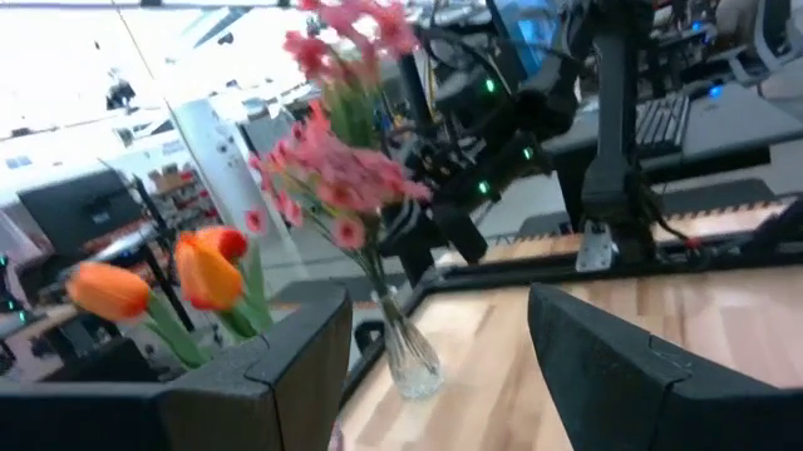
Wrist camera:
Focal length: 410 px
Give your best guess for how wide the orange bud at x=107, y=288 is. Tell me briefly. Best guess: 3.2 cm.
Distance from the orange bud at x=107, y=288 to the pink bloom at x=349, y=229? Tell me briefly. 19.5 cm or so.
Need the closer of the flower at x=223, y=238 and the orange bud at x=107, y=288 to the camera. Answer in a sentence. The orange bud is nearer the lens.
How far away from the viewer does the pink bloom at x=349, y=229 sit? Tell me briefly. Somewhere near 38.9 cm.
